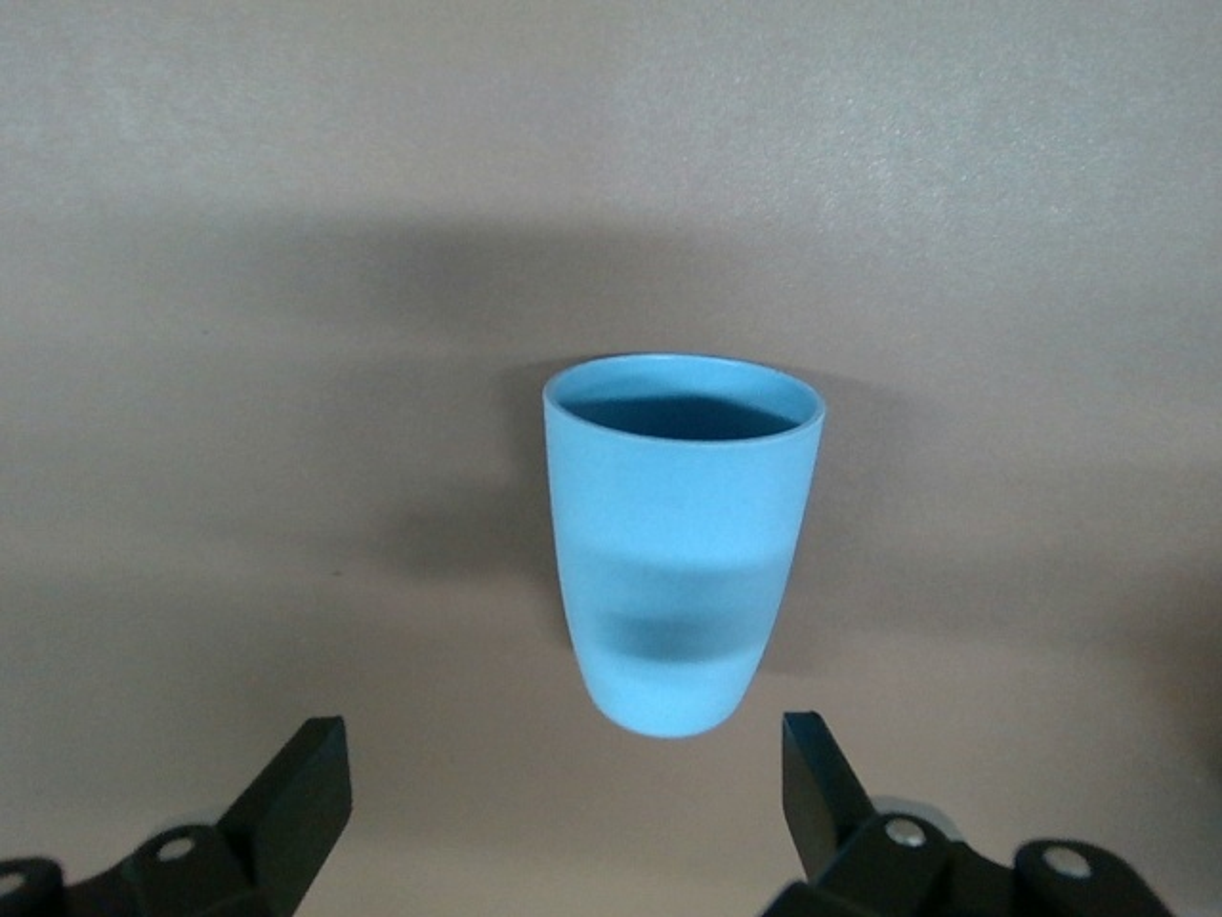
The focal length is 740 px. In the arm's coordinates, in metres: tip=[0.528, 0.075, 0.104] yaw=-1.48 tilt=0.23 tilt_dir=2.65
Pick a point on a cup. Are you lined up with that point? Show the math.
Cup: at (680, 556)
Where the gripper would land: (603, 599)
Error right in the image ≈ 0.024 m
Error up in the image ≈ 0.018 m
Image right, in the arm's axes = (cos(yaw), sin(yaw)) = (cos(-1.48), sin(-1.48)) = (0.091, -0.996)
Image up, in the arm's axes = (-sin(yaw), cos(yaw)) = (0.996, 0.091)
Move = error right × image right + error up × image up = 0.024 × (0.091, -0.996) + 0.018 × (0.996, 0.091) = (0.020, -0.022) m
New position = tip + move = (0.528, 0.075) + (0.020, -0.022) = (0.548, 0.053) m
Length of the move = √(0.020² + (-0.022)²) = 0.030 m
Lined up (within 0.02 m)? 0.030 ≥ 0.02, so no
